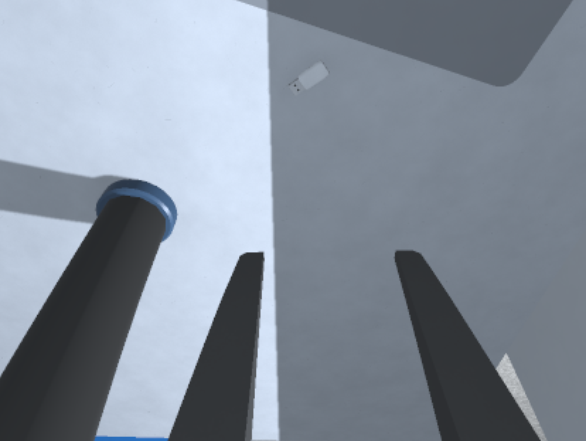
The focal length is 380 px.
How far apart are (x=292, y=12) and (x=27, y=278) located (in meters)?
0.52

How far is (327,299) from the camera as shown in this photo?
1.880ft

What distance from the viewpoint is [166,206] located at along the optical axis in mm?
436

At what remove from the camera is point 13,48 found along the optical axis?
335 mm

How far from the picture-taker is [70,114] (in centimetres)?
37.8

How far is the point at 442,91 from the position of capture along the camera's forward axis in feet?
1.18

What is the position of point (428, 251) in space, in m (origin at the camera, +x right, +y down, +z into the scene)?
(0.176, 0.038, 0.505)

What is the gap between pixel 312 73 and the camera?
34.1 cm

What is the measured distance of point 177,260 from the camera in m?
0.52

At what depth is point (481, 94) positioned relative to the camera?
0.36 m

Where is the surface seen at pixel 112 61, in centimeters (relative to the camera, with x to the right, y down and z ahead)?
(-16.8, -14.9, 34.2)

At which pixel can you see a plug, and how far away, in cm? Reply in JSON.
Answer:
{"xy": [309, 77], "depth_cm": 34.3}
